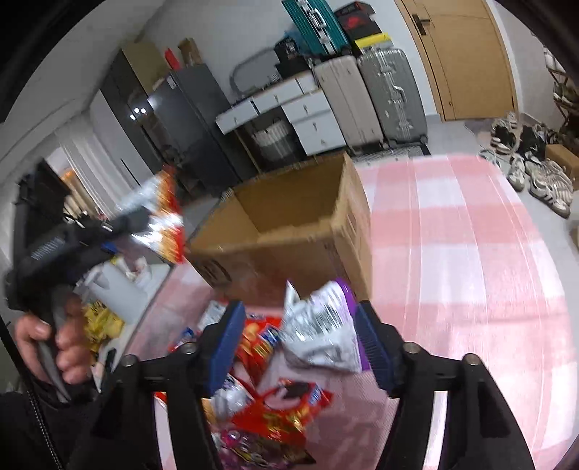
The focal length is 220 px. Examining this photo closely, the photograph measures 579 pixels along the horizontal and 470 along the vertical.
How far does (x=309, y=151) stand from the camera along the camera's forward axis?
6.423 feet

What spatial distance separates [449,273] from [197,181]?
3.090m

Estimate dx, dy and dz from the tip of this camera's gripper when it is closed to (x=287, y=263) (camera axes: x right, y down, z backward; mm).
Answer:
(-12, -24, -83)

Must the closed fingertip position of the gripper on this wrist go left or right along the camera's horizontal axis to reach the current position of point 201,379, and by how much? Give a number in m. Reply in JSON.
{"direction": "left", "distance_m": 0.034}

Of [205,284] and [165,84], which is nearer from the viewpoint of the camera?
[205,284]

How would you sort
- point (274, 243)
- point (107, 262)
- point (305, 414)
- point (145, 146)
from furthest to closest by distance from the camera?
point (145, 146) > point (107, 262) > point (274, 243) > point (305, 414)

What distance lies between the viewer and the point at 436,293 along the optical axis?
0.673 feet

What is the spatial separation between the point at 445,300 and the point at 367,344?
161mm

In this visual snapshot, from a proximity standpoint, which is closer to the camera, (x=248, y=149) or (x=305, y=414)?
(x=305, y=414)

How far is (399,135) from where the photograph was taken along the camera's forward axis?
1.527 metres

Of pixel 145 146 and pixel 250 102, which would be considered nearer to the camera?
pixel 250 102

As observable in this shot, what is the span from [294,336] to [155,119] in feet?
10.396

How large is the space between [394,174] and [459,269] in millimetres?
258

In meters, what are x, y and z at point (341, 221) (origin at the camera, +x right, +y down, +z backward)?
(0.035, -0.024, -0.181)

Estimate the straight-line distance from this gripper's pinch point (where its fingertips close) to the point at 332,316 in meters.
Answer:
0.055

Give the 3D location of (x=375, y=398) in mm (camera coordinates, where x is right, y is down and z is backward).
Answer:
(71, 136, -162)

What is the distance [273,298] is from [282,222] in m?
0.164

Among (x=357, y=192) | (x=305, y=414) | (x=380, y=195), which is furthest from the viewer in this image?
(x=380, y=195)

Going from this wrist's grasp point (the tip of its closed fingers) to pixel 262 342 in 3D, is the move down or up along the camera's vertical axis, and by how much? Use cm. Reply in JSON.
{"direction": "down", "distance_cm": 5.7}

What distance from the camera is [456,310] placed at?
0.592 feet

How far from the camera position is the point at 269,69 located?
1685 millimetres

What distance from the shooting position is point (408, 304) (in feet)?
0.702

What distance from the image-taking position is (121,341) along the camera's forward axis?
24.07 inches

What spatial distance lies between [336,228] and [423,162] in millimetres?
352

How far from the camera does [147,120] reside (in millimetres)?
2082

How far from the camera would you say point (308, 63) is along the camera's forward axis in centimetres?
134.2

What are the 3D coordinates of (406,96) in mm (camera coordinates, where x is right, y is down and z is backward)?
(832, -1188, -1254)
